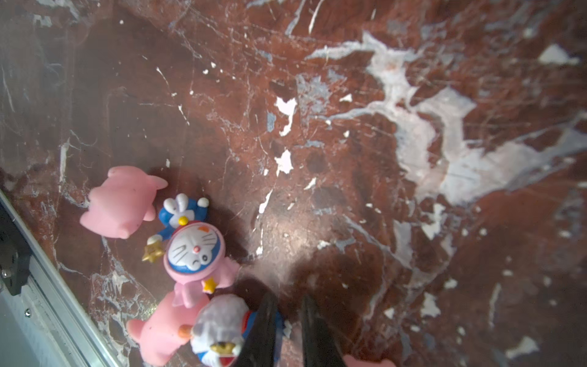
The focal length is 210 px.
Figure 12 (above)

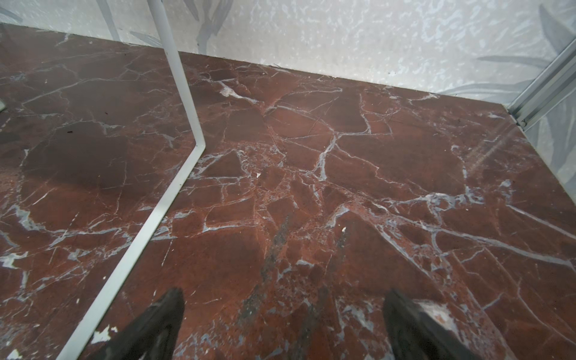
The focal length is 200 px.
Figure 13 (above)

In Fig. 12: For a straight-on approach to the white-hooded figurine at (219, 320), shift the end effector 3.1 cm left and 1.0 cm down.
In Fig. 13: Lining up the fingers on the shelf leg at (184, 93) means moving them 8.8 cm left and 7.1 cm up.
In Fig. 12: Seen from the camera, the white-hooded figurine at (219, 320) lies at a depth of 9.8 cm.
